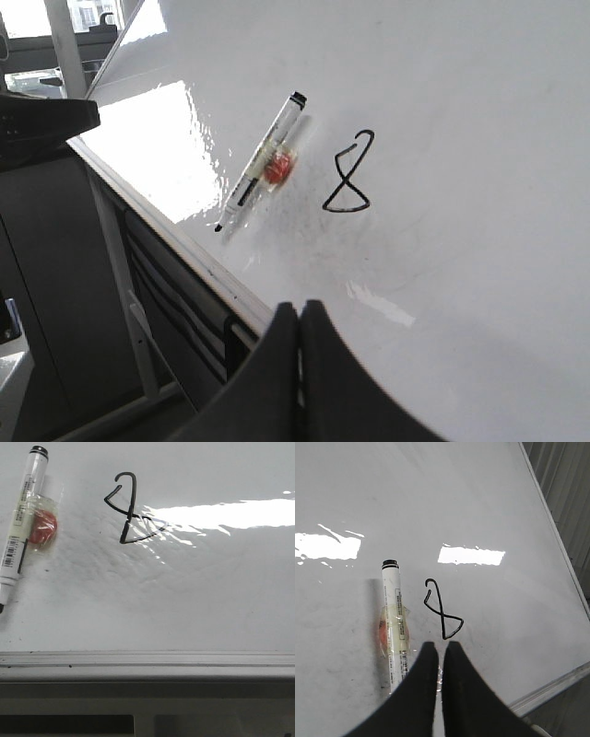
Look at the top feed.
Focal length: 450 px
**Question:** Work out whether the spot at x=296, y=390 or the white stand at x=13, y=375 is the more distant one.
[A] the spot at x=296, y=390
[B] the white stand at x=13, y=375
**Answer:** [B]

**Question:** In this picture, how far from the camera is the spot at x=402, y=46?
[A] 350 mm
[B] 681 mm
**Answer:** [A]

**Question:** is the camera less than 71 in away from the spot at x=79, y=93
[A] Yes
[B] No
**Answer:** [A]

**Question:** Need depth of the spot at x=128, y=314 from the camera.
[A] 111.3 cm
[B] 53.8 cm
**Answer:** [A]

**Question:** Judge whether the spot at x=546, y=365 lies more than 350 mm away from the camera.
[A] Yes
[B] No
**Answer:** [B]

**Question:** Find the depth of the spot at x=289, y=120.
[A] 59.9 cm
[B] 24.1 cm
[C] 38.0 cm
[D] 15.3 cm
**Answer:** [C]

